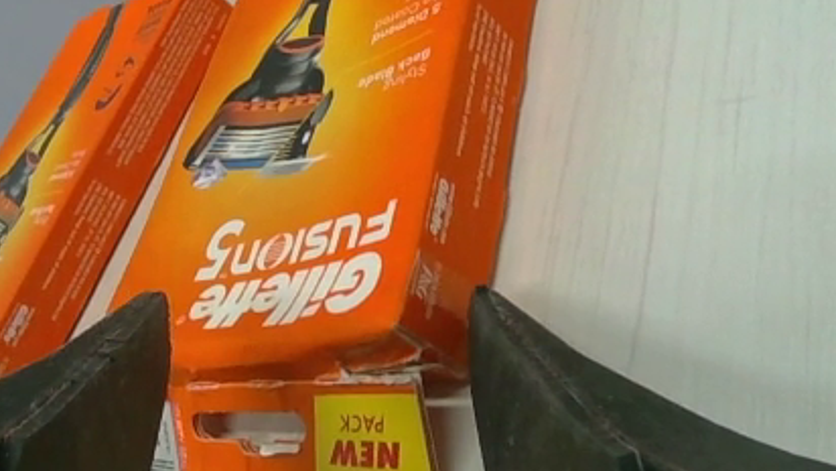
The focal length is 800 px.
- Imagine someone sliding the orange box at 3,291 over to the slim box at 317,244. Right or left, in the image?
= right
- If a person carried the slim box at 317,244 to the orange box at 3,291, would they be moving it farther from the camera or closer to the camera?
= farther
